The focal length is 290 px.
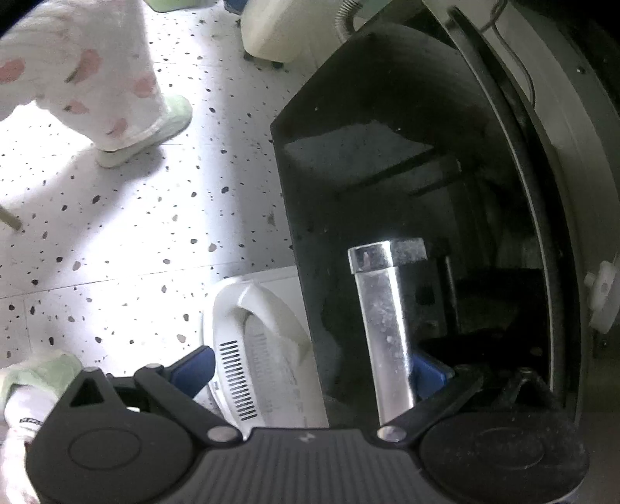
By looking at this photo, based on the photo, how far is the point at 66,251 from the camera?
0.359m

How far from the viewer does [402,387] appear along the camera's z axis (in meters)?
0.108

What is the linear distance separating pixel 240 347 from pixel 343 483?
0.356m

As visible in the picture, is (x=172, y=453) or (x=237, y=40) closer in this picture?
(x=172, y=453)

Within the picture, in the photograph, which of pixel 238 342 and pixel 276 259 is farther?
pixel 276 259

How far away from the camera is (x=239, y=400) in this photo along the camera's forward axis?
1.224 feet

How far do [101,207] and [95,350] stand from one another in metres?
0.241

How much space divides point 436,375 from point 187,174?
0.531 m

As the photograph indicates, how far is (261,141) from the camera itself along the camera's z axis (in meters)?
0.578

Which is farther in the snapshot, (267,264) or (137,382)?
(267,264)

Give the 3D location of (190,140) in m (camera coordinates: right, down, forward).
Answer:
(-0.226, -0.279, 0.496)

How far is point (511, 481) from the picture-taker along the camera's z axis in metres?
0.033

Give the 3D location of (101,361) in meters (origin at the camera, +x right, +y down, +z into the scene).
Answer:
(-0.327, 0.131, 0.370)

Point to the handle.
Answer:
(382, 322)

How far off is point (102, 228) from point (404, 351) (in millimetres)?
492

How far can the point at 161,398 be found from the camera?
69mm

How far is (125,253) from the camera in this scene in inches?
16.36

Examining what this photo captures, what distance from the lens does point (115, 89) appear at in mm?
223
